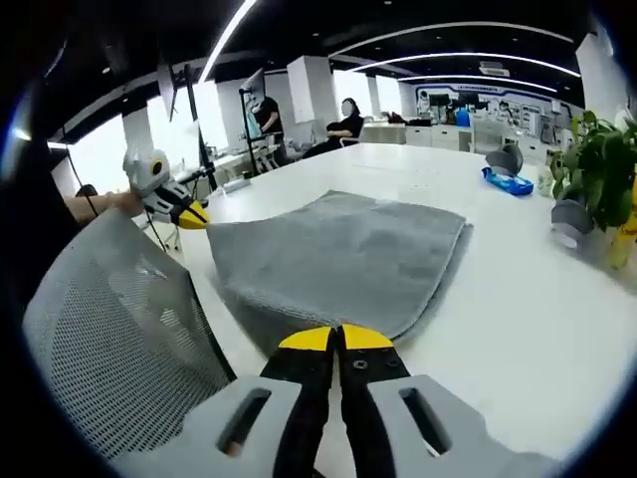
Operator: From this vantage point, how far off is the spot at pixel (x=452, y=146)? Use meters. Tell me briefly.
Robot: Along the camera's viewing axis, the spot at pixel (x=452, y=146) is 2.20 m out.
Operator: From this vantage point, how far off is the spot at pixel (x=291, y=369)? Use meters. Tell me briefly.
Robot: Along the camera's viewing axis, the spot at pixel (x=291, y=369) is 0.06 m out.
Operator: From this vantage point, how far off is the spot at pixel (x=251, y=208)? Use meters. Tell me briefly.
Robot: Along the camera's viewing axis, the spot at pixel (x=251, y=208) is 0.56 m out.
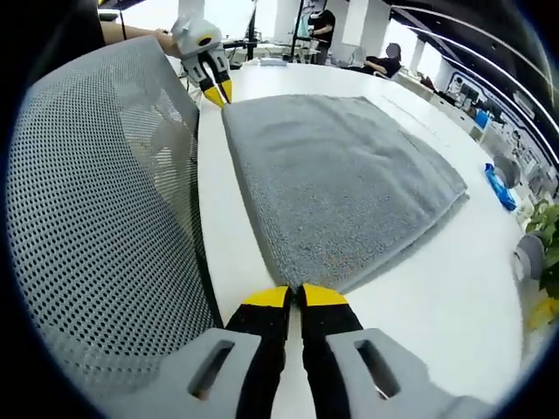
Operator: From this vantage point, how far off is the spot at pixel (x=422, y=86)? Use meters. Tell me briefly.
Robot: Along the camera's viewing axis, the spot at pixel (x=422, y=86) is 1.91 m out.
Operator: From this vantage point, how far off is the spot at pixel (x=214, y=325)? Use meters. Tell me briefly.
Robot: Along the camera's viewing axis, the spot at pixel (x=214, y=325) is 0.10 m out.
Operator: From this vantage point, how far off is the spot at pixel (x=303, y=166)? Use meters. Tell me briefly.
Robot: Along the camera's viewing axis, the spot at pixel (x=303, y=166) is 0.21 m out.
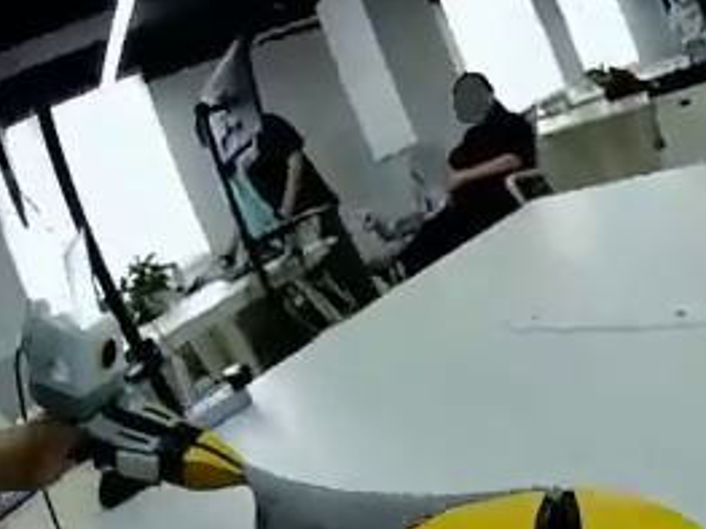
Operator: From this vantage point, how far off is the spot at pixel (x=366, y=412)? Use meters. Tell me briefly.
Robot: Along the camera's viewing axis, the spot at pixel (x=366, y=412) is 0.63 m out.
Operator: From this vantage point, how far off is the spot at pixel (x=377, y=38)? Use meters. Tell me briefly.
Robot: Along the camera's viewing axis, the spot at pixel (x=377, y=38) is 4.38 m out.
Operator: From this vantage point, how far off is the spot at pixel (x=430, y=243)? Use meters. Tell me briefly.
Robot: Along the camera's viewing axis, the spot at pixel (x=430, y=243) is 2.54 m out.
